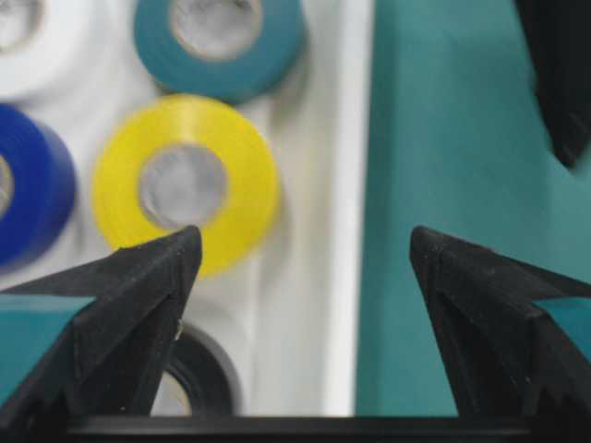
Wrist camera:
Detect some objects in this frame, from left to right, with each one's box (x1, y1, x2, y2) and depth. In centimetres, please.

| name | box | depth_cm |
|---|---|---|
| blue tape roll | [0, 104, 76, 271] | 23.4 |
| white tape roll | [0, 0, 103, 102] | 23.7 |
| white box | [0, 0, 374, 415] | 23.9 |
| yellow tape roll | [93, 95, 280, 276] | 22.7 |
| blue tape roll | [134, 0, 305, 103] | 23.2 |
| teal tape roll | [134, 0, 305, 102] | 23.4 |
| black tape roll | [166, 326, 239, 416] | 22.2 |

